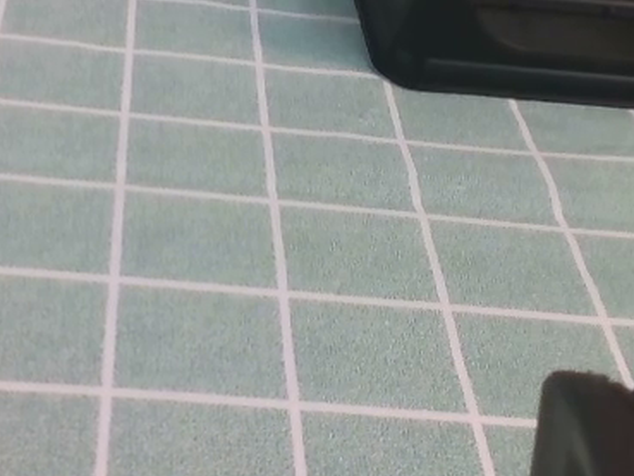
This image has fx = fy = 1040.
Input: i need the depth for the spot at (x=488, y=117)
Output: Roughly 16.0 inches.
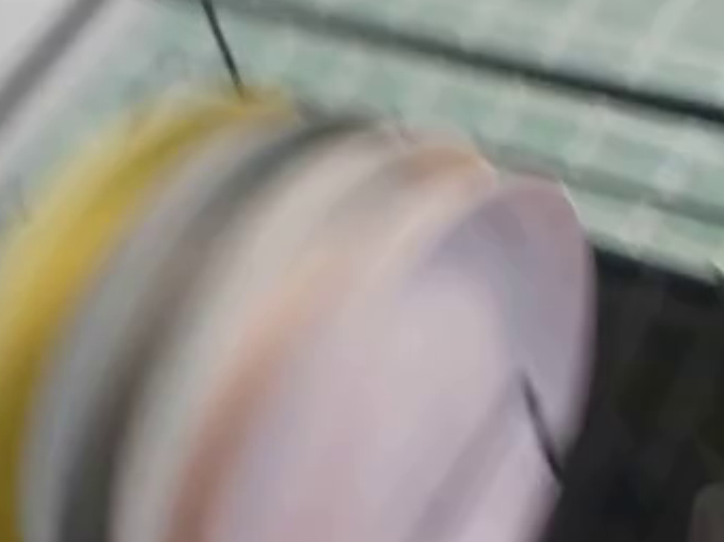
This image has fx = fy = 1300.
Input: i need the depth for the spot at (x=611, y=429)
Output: Roughly 16.5 inches.
